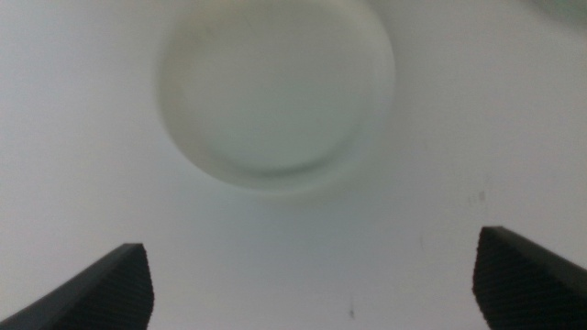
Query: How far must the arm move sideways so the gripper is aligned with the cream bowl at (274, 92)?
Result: 1.9 cm to the left
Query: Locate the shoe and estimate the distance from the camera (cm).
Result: I can't tell, because I don't see any shoe.
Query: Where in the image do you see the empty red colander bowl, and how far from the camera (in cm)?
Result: There isn't an empty red colander bowl in this view.
